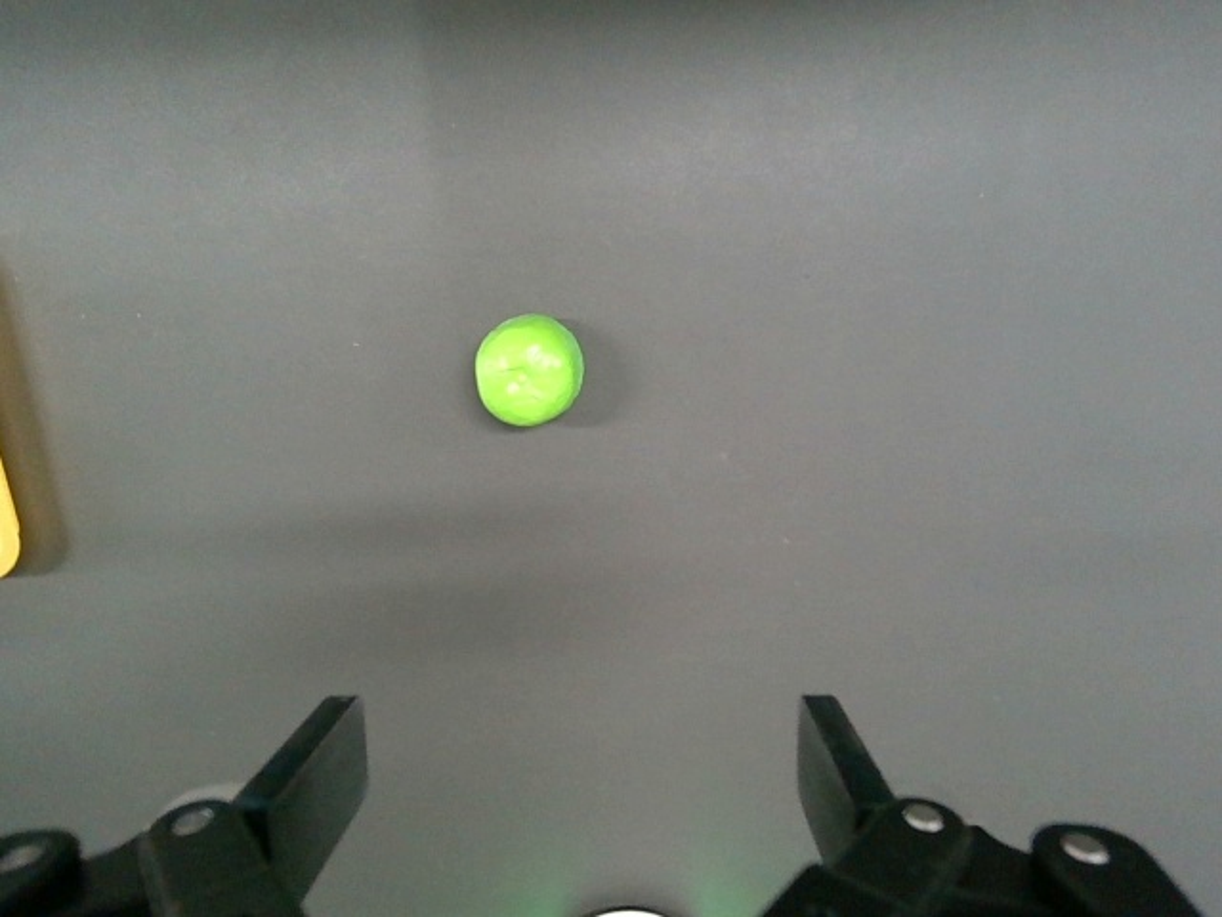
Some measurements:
1. What's the grasp width for the apple @ x=531, y=371?
7.3 cm
2. which one is more distant the apple @ x=531, y=371 or the tray @ x=6, y=520
The tray
